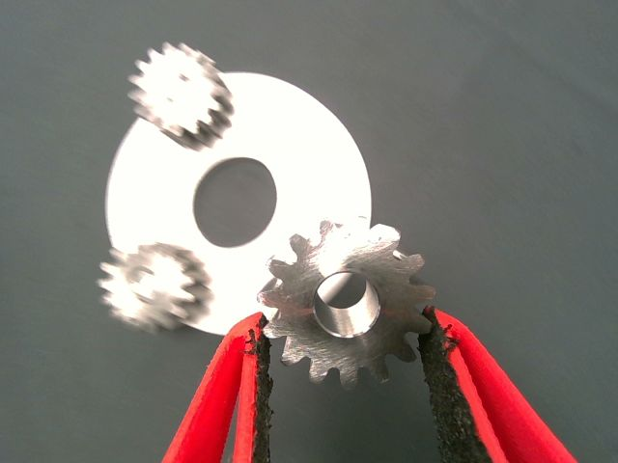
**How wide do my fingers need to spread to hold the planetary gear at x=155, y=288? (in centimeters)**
approximately 4.6 centimeters

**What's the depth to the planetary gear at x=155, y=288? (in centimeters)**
approximately 16.7 centimeters

